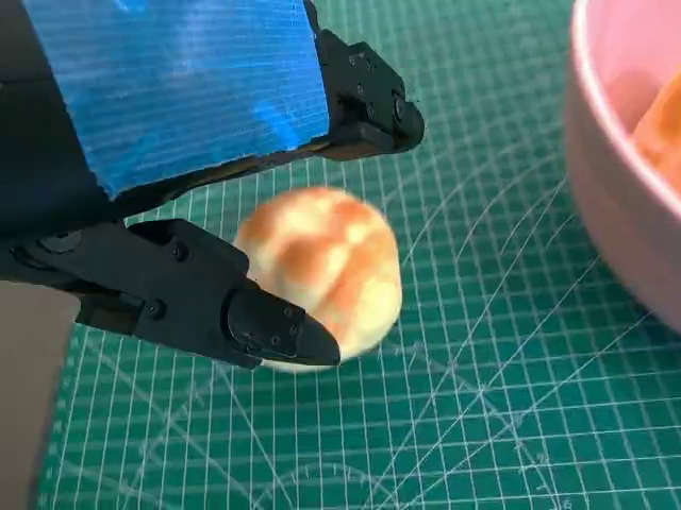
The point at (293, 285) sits 15.0 centimetres from the camera.
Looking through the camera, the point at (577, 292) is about 18.2 centimetres away.
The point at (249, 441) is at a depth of 17.6 centimetres.
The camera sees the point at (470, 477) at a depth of 15.8 centimetres.
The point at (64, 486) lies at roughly 17.9 centimetres from the camera.
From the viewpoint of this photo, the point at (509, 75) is 24.0 centimetres away.
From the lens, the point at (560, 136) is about 21.8 centimetres away.
